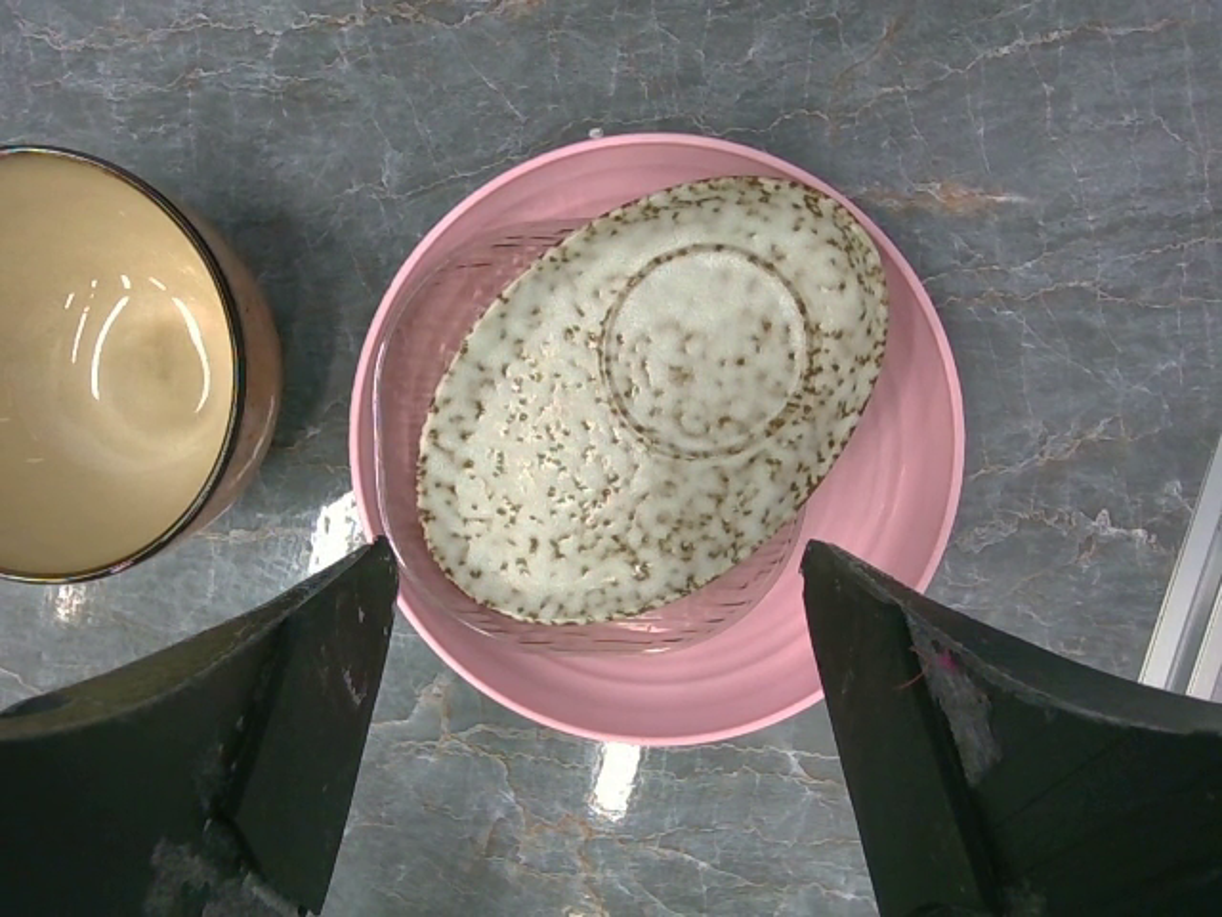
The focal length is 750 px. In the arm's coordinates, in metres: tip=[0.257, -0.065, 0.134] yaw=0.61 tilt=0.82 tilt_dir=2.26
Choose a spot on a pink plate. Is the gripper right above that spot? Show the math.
Pink plate: at (884, 505)
Spot straight below the gripper: (626, 509)
Offset right in the picture ≈ 0.088 m
Offset up in the picture ≈ 0.000 m
Picture right, in the arm's axes = (cos(yaw), sin(yaw)) = (cos(0.61), sin(0.61)) = (0.820, 0.573)
Picture up, in the arm's axes = (-sin(yaw), cos(yaw)) = (-0.573, 0.820)
Move = offset right × picture right + offset up × picture up = 0.088 × (0.820, 0.573) + 0.000 × (-0.573, 0.820) = (0.072, 0.050) m
Goal = tip + move = (0.257, -0.065) + (0.072, 0.050) = (0.329, -0.015) m
Distance to move = √(0.072² + 0.050²) = 0.088 m
Lined up (within 0.02 m)? 0.088 ≥ 0.02, so no
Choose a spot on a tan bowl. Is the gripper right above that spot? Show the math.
Tan bowl: at (138, 333)
Spot straight below the gripper: (626, 509)
Offset right in the picture ≈ -0.180 m
Offset up in the picture ≈ 0.064 m
Picture right, in the arm's axes = (cos(yaw), sin(yaw)) = (cos(0.61), sin(0.61)) = (0.820, 0.573)
Picture up, in the arm's axes = (-sin(yaw), cos(yaw)) = (-0.573, 0.820)
Move = offset right × picture right + offset up × picture up = -0.180 × (0.820, 0.573) + 0.064 × (-0.573, 0.820) = (-0.184, -0.051) m
Goal = tip + move = (0.257, -0.065) + (-0.184, -0.051) = (0.073, -0.116) m
Distance to move = √((-0.184)² + (-0.051)²) = 0.191 m
Lined up (within 0.02 m)? 0.191 ≥ 0.02, so no
